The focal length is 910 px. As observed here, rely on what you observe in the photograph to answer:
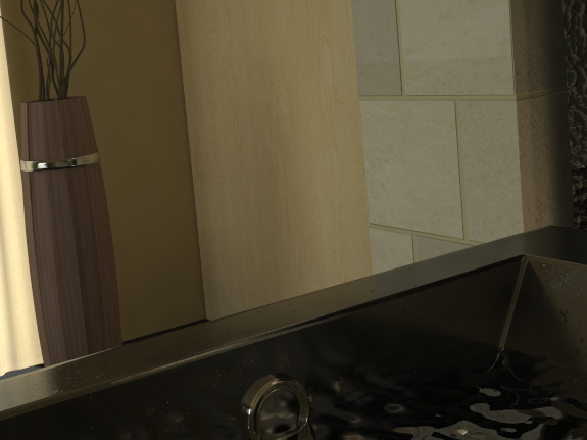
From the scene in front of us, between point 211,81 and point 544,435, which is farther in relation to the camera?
point 211,81

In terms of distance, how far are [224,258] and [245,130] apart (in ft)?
1.80

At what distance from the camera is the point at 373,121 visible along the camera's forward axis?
214 centimetres

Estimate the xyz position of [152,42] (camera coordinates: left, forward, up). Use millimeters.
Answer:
(531, 3358, 671)

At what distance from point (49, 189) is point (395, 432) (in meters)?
1.57

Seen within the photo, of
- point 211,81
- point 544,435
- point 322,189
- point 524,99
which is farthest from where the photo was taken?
point 211,81

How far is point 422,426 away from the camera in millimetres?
1050

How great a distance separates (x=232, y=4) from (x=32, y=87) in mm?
761

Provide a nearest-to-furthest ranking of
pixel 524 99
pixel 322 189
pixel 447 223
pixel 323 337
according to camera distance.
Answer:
pixel 323 337 < pixel 524 99 < pixel 447 223 < pixel 322 189

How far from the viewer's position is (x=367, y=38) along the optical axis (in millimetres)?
2103

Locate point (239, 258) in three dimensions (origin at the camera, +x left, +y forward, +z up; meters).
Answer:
(0.20, 3.36, -0.14)

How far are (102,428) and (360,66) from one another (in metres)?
1.38

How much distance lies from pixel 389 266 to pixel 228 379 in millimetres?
1214

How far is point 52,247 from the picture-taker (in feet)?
7.88

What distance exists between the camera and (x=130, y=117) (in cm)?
334

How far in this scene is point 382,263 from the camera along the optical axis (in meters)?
2.22

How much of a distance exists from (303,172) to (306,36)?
0.44 m

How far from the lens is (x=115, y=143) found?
3.32 meters

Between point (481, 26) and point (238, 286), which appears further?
point (238, 286)

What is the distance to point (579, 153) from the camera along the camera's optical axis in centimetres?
174

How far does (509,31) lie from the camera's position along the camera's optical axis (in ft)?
5.84

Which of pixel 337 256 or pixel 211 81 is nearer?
pixel 337 256

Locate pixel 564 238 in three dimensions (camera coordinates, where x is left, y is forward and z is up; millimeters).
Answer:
(-396, 1383, -25)
